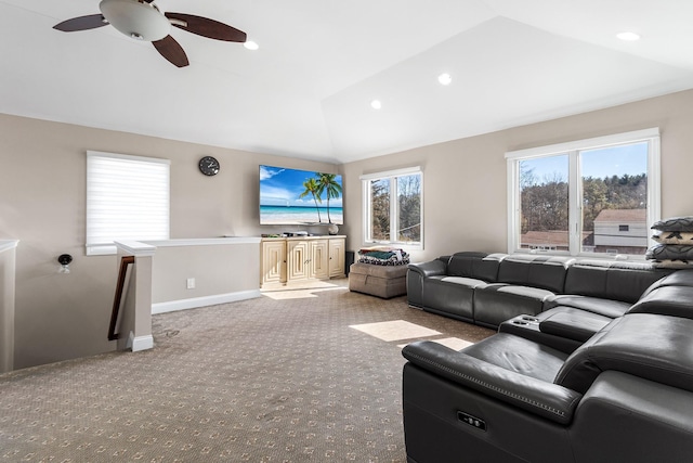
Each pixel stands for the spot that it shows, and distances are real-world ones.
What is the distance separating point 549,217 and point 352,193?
387cm

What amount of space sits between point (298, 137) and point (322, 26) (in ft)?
9.54

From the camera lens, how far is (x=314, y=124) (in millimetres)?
6000

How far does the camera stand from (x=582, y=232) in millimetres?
4156

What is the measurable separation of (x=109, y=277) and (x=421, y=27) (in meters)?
5.16

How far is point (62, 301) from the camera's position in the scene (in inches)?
172

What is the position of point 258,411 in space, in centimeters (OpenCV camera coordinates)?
(-57, 116, 212)

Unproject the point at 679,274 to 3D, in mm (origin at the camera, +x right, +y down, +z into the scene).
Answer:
(2627, 342, 2588)

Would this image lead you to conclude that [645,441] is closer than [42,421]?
Yes

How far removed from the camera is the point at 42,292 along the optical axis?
425 cm

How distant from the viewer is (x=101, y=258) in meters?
4.63

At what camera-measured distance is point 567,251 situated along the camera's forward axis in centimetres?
427

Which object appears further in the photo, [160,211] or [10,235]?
[160,211]

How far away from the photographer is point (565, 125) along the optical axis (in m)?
4.19

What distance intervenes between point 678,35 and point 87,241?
665cm

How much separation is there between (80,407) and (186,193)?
3788mm

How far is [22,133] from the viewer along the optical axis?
162 inches

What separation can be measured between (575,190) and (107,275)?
254 inches

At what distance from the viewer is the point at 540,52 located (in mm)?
3506

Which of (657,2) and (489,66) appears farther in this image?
(489,66)

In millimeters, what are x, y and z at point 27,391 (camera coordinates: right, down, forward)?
(-2261, 1136, 2326)

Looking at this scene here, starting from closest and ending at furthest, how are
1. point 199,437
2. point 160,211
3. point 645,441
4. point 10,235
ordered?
point 645,441 < point 199,437 < point 10,235 < point 160,211

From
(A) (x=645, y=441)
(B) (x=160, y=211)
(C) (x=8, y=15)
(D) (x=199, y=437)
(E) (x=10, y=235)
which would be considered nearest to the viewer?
(A) (x=645, y=441)
